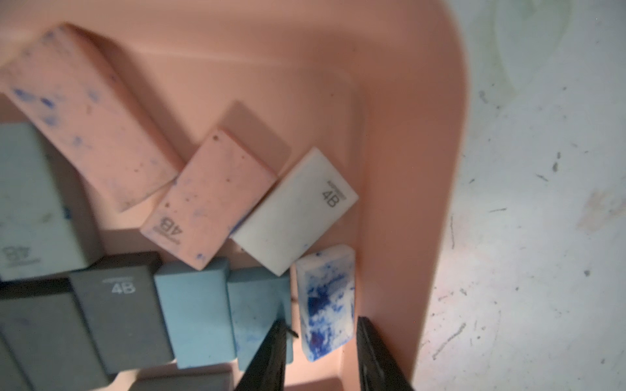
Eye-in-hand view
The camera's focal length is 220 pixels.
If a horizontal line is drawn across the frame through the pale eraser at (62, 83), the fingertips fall below it.
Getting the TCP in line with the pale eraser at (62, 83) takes 71 millimeters left and 88 millimeters up.
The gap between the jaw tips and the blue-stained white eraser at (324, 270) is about 25 millimeters.
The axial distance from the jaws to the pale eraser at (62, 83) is 5 millimeters.
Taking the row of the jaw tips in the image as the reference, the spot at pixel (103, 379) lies below it.
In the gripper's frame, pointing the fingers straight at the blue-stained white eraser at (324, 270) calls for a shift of 3 millimeters right and 24 millimeters up.
